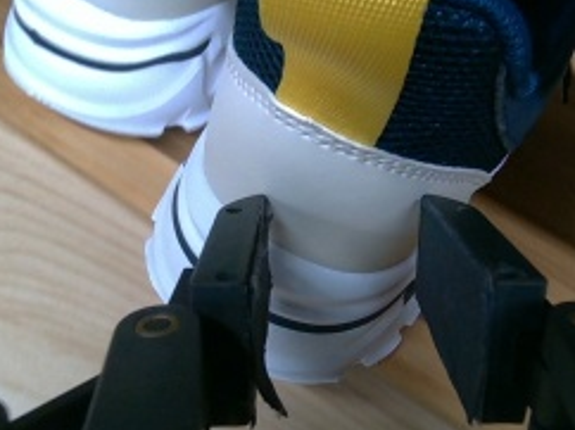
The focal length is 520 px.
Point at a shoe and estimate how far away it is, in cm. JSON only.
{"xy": [343, 169], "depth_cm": 11.4}
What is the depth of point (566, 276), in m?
0.177
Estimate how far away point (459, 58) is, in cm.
9.8
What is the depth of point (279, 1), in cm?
9.5
